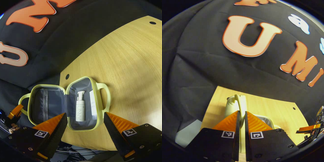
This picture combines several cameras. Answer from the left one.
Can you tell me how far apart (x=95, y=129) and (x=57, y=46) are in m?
0.59

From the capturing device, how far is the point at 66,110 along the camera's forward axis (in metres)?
0.40

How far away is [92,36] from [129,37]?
24.2 centimetres

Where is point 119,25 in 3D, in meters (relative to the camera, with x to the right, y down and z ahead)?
(0.260, -0.430, 0.351)

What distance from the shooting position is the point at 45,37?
1.213 feet

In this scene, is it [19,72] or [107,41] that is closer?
[107,41]

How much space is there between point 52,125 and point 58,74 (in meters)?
0.72

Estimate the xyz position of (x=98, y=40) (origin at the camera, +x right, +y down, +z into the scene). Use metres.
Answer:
(0.134, -0.346, 0.509)

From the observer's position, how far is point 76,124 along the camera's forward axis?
0.36 meters

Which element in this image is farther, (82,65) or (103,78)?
(82,65)

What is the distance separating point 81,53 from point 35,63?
38.4 cm

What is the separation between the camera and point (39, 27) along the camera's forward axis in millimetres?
287

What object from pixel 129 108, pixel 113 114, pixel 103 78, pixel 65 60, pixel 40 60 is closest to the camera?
pixel 113 114

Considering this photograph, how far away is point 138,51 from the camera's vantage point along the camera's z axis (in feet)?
0.89

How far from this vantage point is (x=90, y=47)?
553 millimetres

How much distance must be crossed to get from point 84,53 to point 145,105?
567 mm

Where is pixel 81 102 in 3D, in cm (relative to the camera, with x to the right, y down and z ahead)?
(0.4, 12.8, 38.9)

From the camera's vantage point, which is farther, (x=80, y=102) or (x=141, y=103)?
(x=80, y=102)

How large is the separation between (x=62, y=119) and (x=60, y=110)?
0.34 meters

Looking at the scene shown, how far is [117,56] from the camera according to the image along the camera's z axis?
36.0 cm

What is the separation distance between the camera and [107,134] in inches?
9.89

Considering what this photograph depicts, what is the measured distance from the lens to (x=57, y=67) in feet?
2.18

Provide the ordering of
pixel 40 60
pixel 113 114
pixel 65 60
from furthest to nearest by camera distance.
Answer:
pixel 65 60 → pixel 40 60 → pixel 113 114
